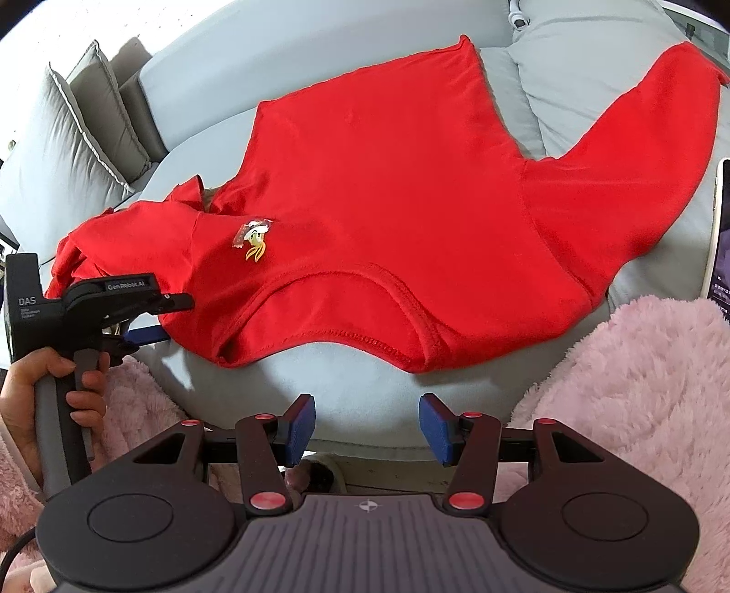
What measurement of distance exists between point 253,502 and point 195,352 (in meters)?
0.27

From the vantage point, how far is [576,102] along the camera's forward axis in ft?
0.83

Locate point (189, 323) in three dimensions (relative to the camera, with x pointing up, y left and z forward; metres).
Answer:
(0.000, 0.168, 0.296)

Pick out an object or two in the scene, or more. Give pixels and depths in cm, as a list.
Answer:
- plain red shirt (388, 192): 29.6 cm
- sofa (320, 46): 47.3 cm

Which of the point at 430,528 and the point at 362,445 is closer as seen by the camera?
the point at 430,528

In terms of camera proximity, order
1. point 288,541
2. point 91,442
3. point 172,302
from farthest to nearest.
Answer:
point 172,302
point 91,442
point 288,541

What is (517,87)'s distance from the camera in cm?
33.9

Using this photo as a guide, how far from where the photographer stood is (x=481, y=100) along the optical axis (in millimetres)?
317

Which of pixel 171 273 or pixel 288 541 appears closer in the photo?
pixel 288 541

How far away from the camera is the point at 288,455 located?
8.8 centimetres

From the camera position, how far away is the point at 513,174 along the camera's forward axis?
0.799 ft

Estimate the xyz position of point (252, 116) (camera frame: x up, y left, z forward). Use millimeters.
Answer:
(404, 216, 544)

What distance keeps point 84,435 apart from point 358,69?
641 millimetres

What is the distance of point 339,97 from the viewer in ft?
1.43

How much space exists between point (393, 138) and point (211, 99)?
1.775ft

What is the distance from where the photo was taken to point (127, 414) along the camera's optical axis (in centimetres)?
25.4

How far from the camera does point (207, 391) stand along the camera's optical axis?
0.29 metres

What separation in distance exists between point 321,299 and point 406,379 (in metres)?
0.09
